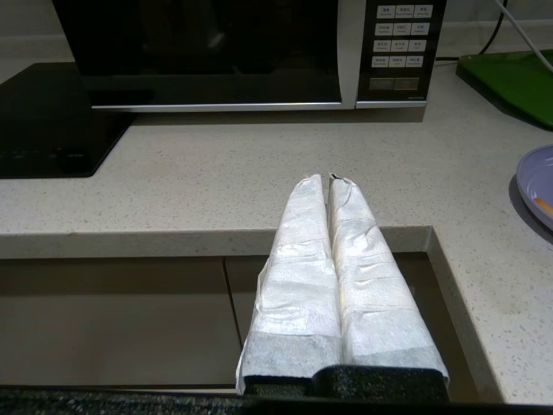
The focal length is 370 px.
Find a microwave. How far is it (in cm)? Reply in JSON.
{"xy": [173, 55], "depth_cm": 48.0}
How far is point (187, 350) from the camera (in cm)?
54.0
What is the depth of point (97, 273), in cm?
42.1
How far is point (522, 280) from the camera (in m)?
0.322
